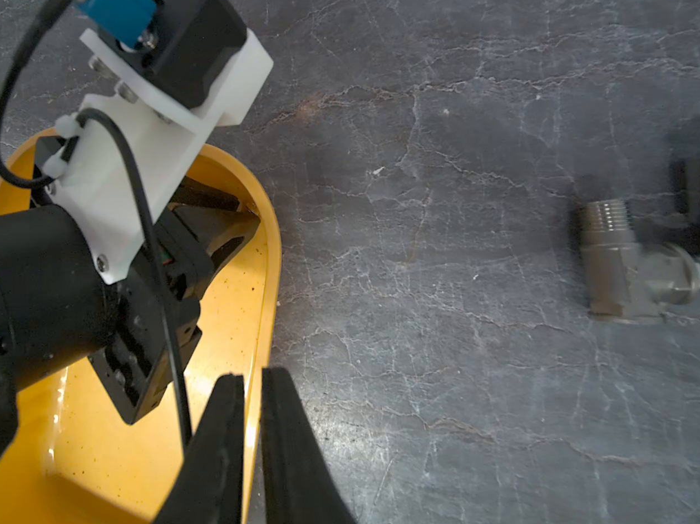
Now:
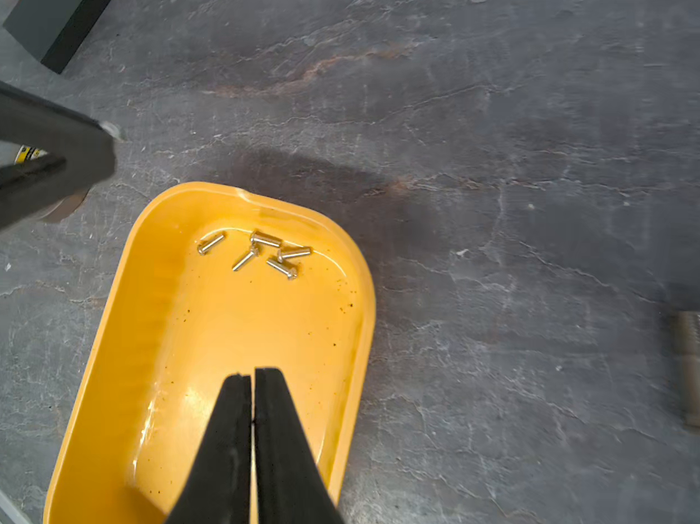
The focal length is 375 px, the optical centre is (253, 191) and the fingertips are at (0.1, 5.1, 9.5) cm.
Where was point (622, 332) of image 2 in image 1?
[534, 231]
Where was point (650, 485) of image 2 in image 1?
[558, 374]
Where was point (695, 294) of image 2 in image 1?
[601, 182]
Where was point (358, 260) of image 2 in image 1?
[261, 195]
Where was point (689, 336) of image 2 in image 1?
[595, 226]
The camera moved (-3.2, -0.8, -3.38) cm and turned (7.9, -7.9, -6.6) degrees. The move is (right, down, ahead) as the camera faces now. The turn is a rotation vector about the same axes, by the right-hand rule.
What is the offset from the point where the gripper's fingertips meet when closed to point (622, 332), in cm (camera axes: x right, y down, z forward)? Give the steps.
In image 1: (534, 231)
Lens distortion: small
Corrected for the turn = (534, 231) rotated by (-7.9, 7.9, 6.6) degrees = (625, 334)
Parallax in x = 625 - 622 = 3 px, too small to triangulate
Depth: about 20.3 cm
Right of the camera: about 20.1 cm
Down from the camera: about 7.2 cm
From the fingertips = (right, down, depth) - fingertips = (20.1, 7.2, 20.3) - (0.1, 5.1, 9.5) = (20.0, 2.1, 10.8) cm
Between the fingers? no
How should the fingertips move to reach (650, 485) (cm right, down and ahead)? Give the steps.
In image 1: (558, 374)
Lens distortion: small, but non-square pixels can throw off triangulation
Depth: about 18.6 cm
Right of the camera: about 19.8 cm
Down from the camera: about 13.7 cm
From the fingertips = (right, down, depth) - fingertips = (19.8, 13.7, 18.6) - (0.1, 5.1, 9.5) = (19.7, 8.6, 9.1) cm
Between the fingers? no
